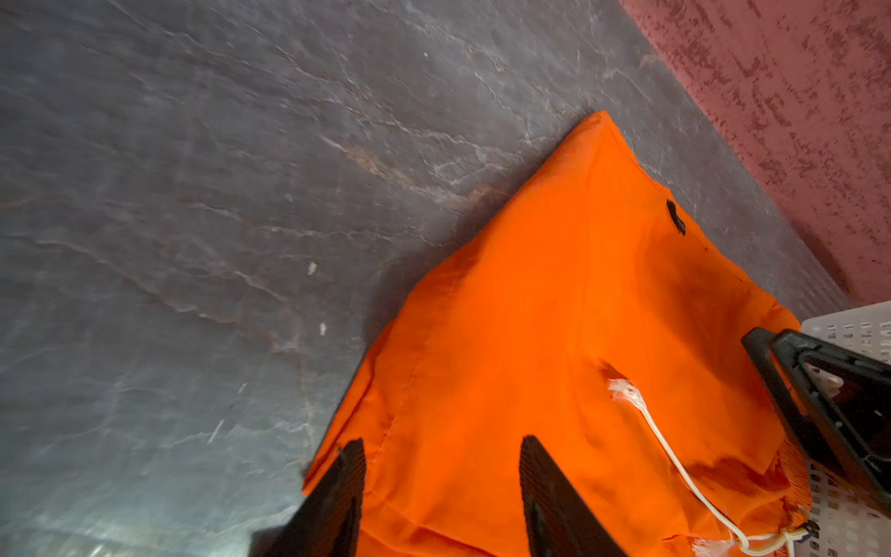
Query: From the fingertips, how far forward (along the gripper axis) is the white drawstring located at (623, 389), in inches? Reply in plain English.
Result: To be level with the white drawstring located at (623, 389), the gripper must still advance 4.2 in.
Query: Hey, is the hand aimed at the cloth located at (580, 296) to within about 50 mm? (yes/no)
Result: no
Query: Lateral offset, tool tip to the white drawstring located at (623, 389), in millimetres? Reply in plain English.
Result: The off-center distance of the white drawstring located at (623, 389) from the gripper centerline is 134 mm right.
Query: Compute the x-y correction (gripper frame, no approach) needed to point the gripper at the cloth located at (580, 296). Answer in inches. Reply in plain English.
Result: Aligning the claw with the cloth located at (580, 296) in gripper coordinates takes 3.9 in right and 0.9 in down.
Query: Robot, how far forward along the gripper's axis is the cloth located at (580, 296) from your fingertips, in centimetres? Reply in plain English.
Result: The remaining forward travel before the fingers are even with the cloth located at (580, 296) is 12.6 cm.
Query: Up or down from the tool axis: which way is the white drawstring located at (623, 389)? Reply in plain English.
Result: To aim directly at the white drawstring located at (623, 389), the end effector must shift, in its own frame, down.
